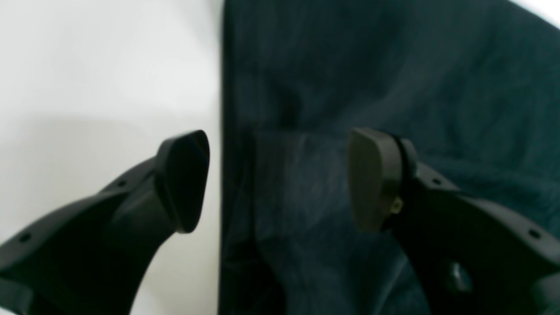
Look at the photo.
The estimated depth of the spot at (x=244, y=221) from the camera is 0.144 meters.
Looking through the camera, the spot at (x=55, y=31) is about 0.159 meters away.
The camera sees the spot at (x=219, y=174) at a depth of 0.144 meters.
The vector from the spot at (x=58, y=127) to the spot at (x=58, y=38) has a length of 0.059 meters.
